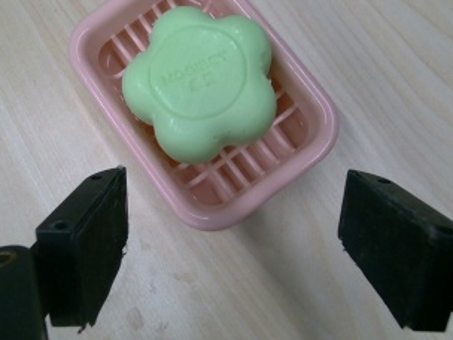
[request] At a 3 cm opening, is the pale green flower-shaped soap bar too wide for the gripper fingers?
[reply] yes
[request] Toward the pink slatted plastic soap dish near (215,191), how far does the pale green flower-shaped soap bar near (198,93) need to go in each camera direction: left/right, up/down, forward/back? I need it in centimeters.
[reply] 0.8 to the right / 4.1 down / 3.0 forward
